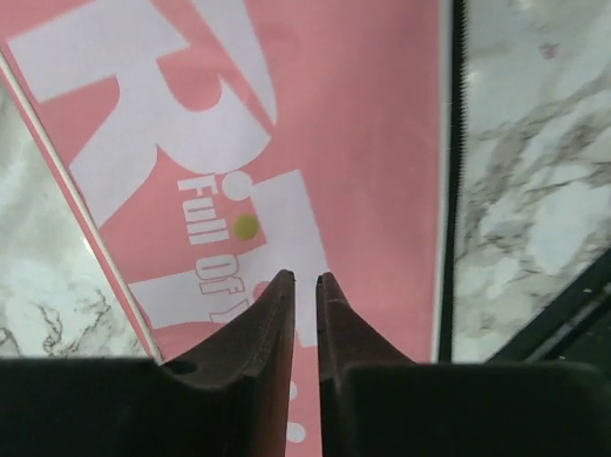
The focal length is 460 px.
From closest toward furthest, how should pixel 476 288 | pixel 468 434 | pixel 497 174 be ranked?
pixel 468 434
pixel 497 174
pixel 476 288

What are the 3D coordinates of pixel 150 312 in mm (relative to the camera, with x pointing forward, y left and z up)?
(251, 83, -45)

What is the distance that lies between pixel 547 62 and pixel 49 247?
0.267 metres

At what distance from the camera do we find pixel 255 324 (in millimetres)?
100

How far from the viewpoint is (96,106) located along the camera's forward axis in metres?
0.216

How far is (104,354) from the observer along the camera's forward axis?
259mm

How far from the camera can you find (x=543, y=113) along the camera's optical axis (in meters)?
0.228

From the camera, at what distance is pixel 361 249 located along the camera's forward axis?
0.243 meters

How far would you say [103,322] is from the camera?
0.253 m

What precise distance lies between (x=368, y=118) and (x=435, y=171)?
0.150 feet

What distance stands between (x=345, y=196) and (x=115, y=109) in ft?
0.383

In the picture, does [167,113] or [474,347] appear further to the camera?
[474,347]

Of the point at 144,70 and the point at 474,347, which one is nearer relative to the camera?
the point at 144,70

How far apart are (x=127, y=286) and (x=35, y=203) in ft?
0.197

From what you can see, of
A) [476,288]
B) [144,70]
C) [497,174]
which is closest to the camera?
[144,70]

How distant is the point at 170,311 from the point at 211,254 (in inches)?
1.59

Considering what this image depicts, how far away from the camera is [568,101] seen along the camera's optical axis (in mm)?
227

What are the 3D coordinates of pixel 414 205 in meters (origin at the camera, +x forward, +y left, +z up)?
(0.241, -0.058, 0.012)

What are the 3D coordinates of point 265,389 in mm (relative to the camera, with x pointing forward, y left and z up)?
(80, 7, -28)

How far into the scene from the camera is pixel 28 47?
208 mm

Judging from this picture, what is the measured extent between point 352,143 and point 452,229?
74mm

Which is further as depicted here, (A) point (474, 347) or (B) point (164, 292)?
(A) point (474, 347)

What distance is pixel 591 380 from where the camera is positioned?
0.108ft
